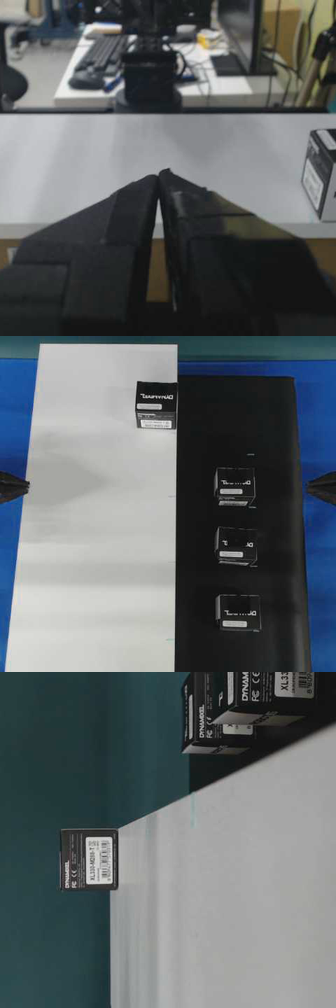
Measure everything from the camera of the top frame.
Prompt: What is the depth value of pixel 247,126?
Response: Pixel 247,126 sits about 530 mm away.

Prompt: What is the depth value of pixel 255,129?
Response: Pixel 255,129 sits about 525 mm away.

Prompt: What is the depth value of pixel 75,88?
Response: Pixel 75,88 sits about 1135 mm away.

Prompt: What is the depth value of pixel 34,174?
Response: Pixel 34,174 sits about 431 mm away.

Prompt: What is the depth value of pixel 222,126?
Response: Pixel 222,126 sits about 530 mm away.

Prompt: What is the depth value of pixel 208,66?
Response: Pixel 208,66 sits about 1316 mm away.

